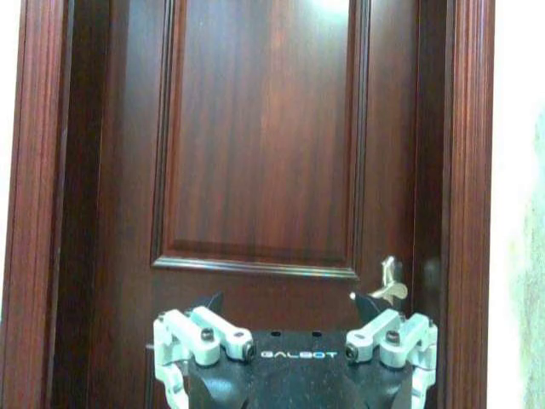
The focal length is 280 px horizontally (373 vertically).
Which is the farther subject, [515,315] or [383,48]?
[383,48]

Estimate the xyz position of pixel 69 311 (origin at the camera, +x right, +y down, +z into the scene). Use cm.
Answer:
(-40.8, 15.6, 53.8)

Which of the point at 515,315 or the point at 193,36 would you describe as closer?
the point at 515,315

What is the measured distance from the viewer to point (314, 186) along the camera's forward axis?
0.646 meters

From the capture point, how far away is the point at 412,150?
0.648 metres

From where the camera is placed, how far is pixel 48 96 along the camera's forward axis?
0.515 metres

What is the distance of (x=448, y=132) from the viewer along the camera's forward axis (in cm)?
54.9

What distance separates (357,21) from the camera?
0.655 meters

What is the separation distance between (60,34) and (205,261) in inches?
16.92

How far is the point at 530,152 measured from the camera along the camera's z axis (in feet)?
1.807

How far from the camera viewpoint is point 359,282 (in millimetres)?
626

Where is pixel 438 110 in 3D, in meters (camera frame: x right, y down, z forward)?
(0.336, -0.148, 0.580)

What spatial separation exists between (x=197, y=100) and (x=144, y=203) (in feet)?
0.703

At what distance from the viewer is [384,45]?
65.6cm

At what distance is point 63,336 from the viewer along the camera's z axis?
1.724 ft

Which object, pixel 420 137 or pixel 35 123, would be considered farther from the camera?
pixel 420 137

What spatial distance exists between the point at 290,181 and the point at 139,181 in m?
0.346

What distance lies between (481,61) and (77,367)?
925 millimetres

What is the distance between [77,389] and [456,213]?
0.800 metres

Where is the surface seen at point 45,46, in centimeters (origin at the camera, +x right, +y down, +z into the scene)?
(-43.7, -22.2, 51.9)

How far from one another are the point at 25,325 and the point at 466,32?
922 mm
